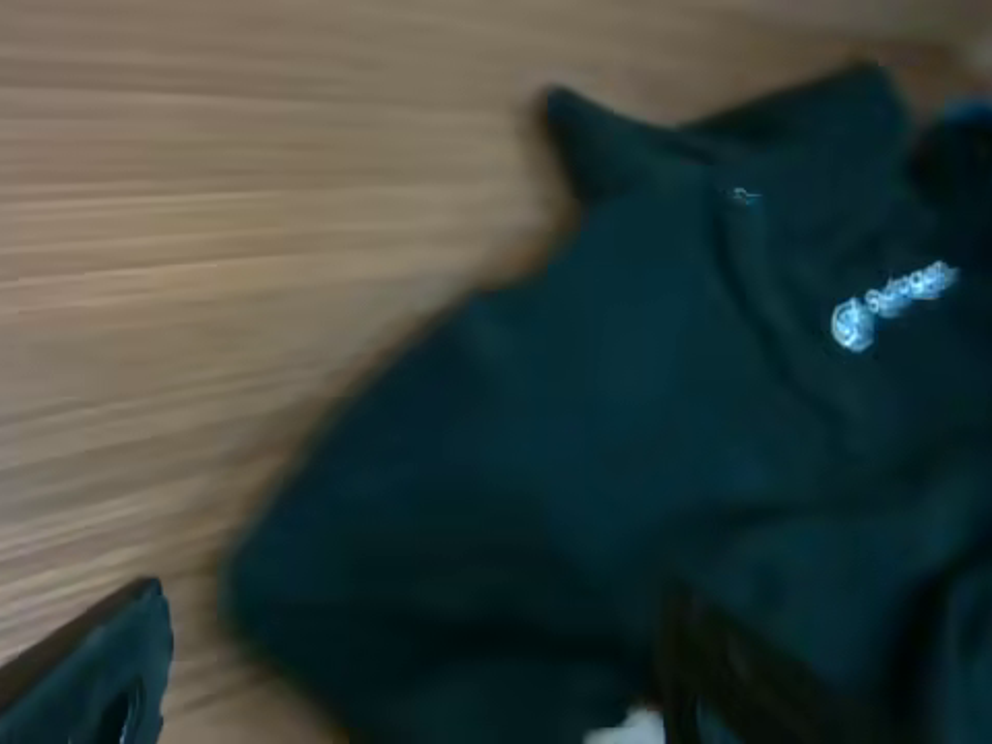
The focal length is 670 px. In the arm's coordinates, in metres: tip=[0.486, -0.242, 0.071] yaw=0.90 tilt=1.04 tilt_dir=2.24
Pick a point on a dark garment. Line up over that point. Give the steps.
Dark garment: pixel (629, 435)
Spot straight below the gripper: (286, 673)
Offset right in the picture ~ 0.114 m
Offset up in the picture ~ 0.084 m
Picture right, in the arm's axes = (cos(yaw), sin(yaw)) = (cos(0.90), sin(0.90)) = (0.622, 0.783)
Picture up, in the arm's axes = (-sin(yaw), cos(yaw)) = (-0.783, 0.622)
Move = offset right * picture right + offset up * picture up = 0.114 * (0.622, 0.783) + 0.084 * (-0.783, 0.622) = (0.005, 0.142) m
New position = tip + move = (0.486, -0.242) + (0.005, 0.142) = (0.491, -0.100) m
Length of the move = sqrt(0.005**2 + 0.142**2) = 0.142 m
Lined up before the move (within 0.02 m)? 0.142 >= 0.02, so no
